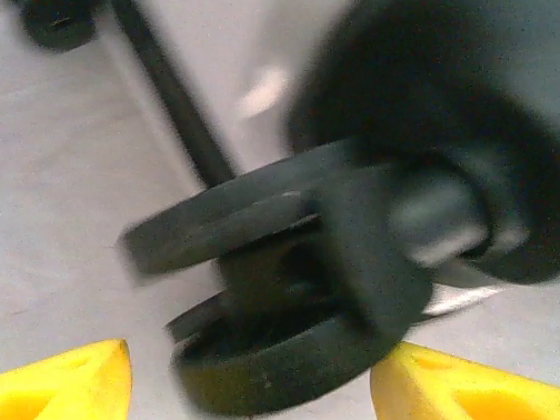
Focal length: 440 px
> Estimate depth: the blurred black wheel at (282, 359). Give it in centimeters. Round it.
7
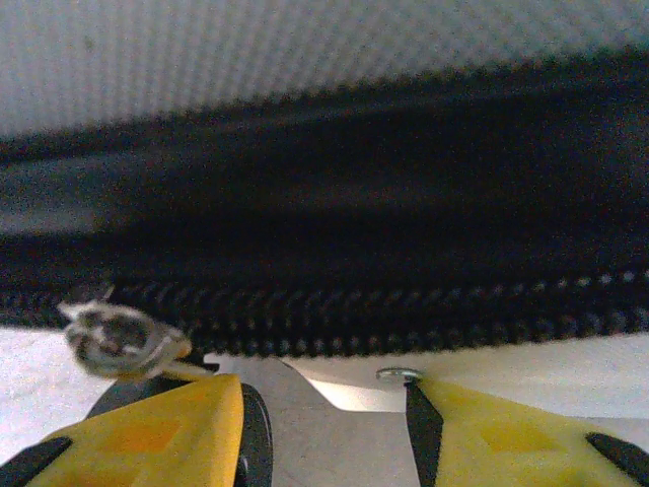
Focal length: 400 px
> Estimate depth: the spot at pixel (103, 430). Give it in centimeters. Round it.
7
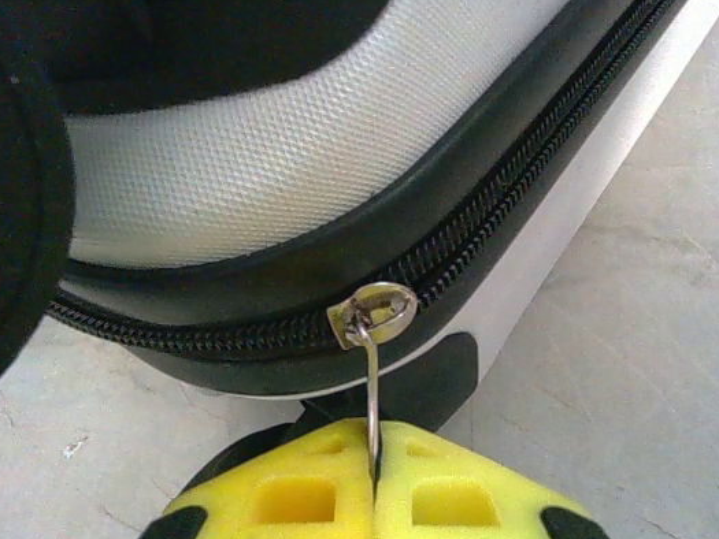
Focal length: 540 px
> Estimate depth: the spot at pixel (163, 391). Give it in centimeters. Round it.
24
